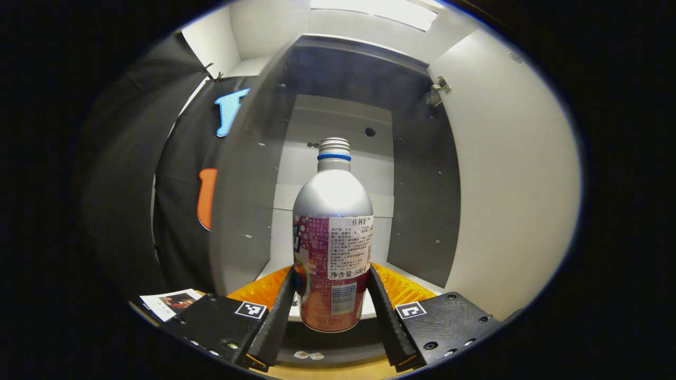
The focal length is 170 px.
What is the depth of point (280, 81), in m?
0.25
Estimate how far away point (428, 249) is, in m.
0.28
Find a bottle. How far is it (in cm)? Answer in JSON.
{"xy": [331, 206], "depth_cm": 10.2}
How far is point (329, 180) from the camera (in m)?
0.11
